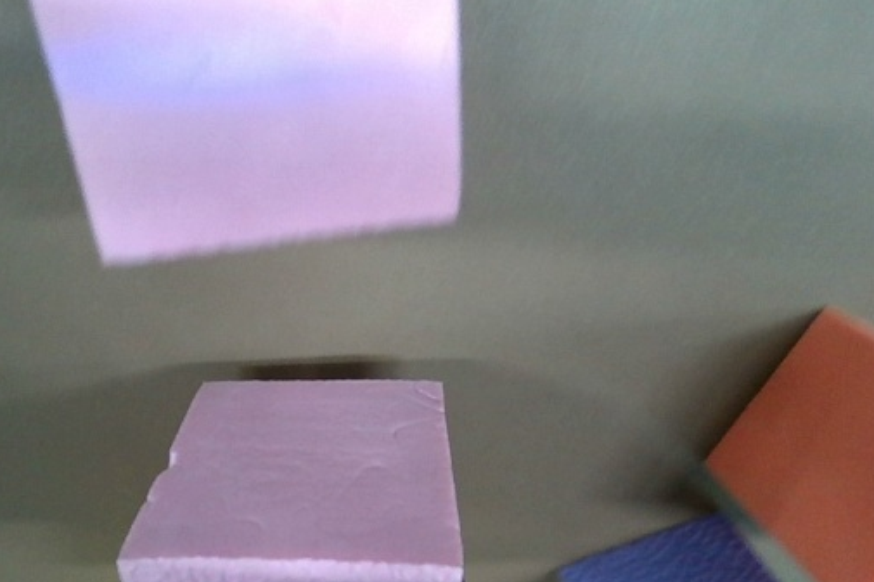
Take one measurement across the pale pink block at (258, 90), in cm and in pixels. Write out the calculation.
Actual size: about 5.8 cm
Edge pixels: (57, 95), (457, 87)
Apparent size = sqrt((457 - 57)^2 + (95 - 87)^2) = 400 px
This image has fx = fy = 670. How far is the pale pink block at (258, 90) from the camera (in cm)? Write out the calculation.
Distance from the camera = focal length * actual size / apparent size = 670 * 5.8 / 400 = 9.7 cm
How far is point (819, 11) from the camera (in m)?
0.16
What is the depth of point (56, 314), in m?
0.17
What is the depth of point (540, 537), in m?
0.22
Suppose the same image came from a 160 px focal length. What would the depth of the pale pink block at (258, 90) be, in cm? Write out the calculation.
Distance from the camera = focal length * actual size / apparent size = 160 * 5.8 / 400 = 2.3 cm
